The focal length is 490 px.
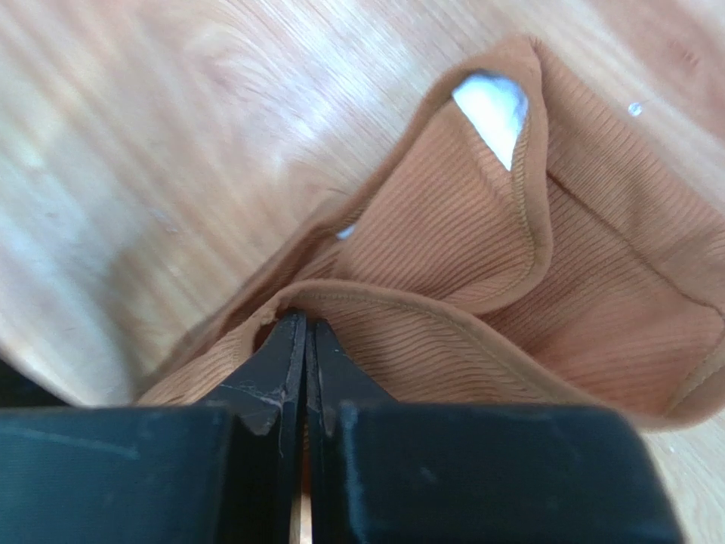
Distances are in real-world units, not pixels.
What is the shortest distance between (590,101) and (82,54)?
0.166m

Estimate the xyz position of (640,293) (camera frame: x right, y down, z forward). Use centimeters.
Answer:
(7.7, 0.6, 14.5)

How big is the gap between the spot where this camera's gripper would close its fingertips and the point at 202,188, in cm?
6.5

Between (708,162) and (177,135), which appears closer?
(708,162)

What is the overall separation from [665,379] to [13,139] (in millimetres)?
241

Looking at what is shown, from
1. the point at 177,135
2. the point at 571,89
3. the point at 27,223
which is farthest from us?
the point at 27,223

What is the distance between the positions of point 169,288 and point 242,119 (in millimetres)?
71

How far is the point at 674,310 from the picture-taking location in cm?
14.3

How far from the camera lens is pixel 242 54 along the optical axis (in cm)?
15.3

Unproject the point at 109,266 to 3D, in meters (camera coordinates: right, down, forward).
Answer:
(-0.102, -0.002, 0.186)

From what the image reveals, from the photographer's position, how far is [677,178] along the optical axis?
0.137m

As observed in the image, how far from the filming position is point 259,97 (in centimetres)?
15.5

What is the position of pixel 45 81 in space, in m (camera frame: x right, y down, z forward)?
(-0.119, -0.072, 0.170)

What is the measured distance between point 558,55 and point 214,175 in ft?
0.366

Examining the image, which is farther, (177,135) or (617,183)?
(177,135)

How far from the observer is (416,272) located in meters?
0.142

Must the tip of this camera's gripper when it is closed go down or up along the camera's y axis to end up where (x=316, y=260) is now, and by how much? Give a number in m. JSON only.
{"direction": "up", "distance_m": 0.021}

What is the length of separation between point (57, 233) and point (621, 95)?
0.666ft

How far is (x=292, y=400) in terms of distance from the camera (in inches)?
3.28

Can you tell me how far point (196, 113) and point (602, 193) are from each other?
0.128m

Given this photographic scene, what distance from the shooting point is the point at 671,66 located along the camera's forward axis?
0.133 meters

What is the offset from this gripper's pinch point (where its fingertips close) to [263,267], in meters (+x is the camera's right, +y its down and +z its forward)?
(-0.019, -0.018, 0.023)

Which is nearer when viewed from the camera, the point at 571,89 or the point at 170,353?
the point at 571,89

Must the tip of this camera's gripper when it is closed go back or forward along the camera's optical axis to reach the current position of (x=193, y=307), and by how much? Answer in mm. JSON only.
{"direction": "forward", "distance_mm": 34}

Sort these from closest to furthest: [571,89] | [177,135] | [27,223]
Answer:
[571,89] → [177,135] → [27,223]

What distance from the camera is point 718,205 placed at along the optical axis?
0.457ft

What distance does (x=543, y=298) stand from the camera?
0.489ft
